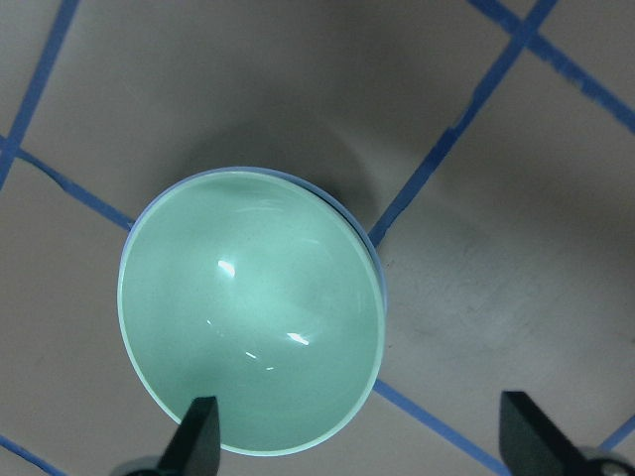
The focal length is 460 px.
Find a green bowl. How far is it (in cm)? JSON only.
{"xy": [252, 288], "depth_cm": 31.6}
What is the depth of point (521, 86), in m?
0.28
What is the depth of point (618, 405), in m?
0.33
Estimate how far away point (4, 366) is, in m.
0.36
